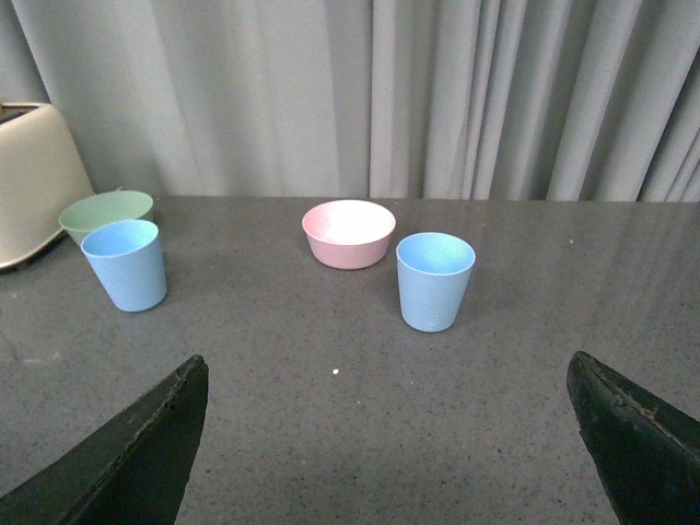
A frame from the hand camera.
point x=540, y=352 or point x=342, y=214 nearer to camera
point x=540, y=352
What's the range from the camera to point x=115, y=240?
49.0 cm
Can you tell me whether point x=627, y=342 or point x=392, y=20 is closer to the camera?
point x=627, y=342
